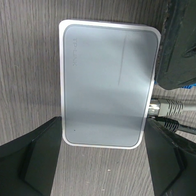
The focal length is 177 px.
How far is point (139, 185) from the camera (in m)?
0.215
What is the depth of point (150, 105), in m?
0.149
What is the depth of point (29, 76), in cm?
15.1
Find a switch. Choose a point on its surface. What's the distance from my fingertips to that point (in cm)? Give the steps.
Where the fingertips would meet: pixel (101, 120), depth ≈ 14.9 cm
Switch: pixel (108, 81), depth ≈ 13.0 cm
Ahead = object depth − fingertip depth = 13.0 − 14.9 = -1.9 cm
Right of the fingertips ≈ 0.5 cm
Down from the fingertips ≈ -3.0 cm
Total distance = √(ahead² + right² + down²) = √((-1.9)² + 0.5² + (-3.0)²) = 3.6 cm
